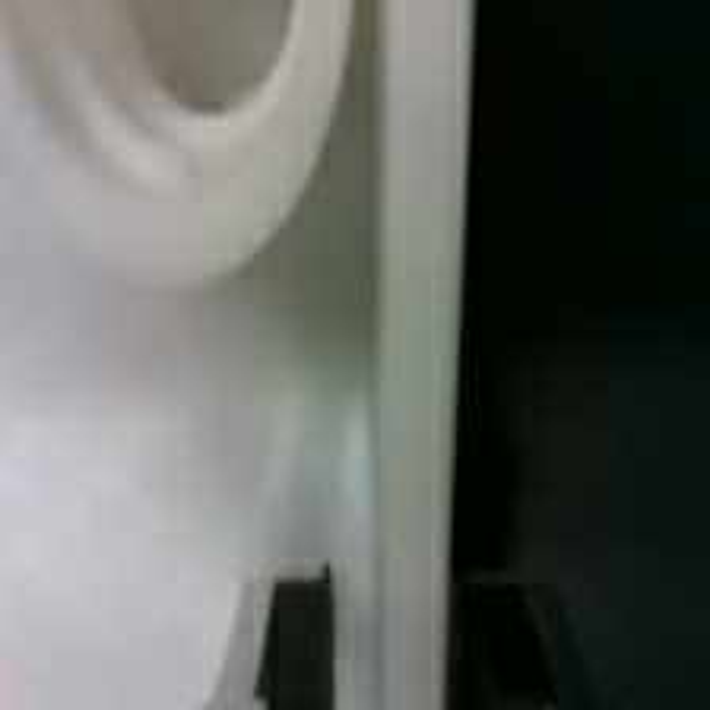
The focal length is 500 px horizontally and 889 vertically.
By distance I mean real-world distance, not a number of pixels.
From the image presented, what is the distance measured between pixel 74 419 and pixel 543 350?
77 mm

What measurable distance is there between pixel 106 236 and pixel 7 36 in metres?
0.019

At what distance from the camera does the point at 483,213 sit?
0.235 feet

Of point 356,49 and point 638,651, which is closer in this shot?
point 356,49

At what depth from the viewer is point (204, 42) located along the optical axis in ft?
0.229

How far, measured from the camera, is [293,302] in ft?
0.248

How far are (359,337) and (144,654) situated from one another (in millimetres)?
49

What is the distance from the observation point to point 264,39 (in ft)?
0.227

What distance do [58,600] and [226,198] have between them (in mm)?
52

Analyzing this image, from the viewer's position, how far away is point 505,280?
78mm

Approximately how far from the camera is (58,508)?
0.284ft

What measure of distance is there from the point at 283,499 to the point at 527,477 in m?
0.042

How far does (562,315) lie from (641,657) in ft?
0.151

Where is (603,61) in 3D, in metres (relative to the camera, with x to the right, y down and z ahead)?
(0.034, -0.023, 0.071)

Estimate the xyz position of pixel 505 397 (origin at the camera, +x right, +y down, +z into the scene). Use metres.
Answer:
(0.024, 0.005, 0.083)

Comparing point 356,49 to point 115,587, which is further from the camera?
point 115,587

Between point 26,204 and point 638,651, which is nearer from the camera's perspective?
point 26,204

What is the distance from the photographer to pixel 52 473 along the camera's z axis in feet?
0.279

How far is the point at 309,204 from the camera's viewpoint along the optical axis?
0.236 ft

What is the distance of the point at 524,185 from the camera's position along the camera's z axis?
2.96 inches

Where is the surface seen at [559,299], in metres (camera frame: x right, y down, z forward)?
(0.032, -0.004, 0.079)
